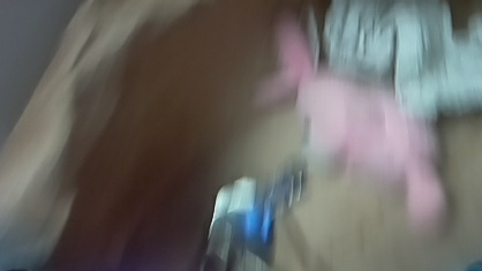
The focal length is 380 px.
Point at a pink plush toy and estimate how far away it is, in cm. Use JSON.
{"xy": [361, 129], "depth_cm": 14.2}
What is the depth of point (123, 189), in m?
0.17
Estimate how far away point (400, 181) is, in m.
0.14
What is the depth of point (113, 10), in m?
0.11
